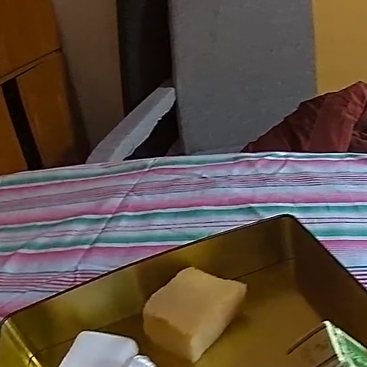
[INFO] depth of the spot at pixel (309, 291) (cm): 31.5
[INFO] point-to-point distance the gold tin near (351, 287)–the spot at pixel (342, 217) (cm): 15.8
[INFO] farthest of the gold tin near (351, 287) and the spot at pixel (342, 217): spot at pixel (342, 217)
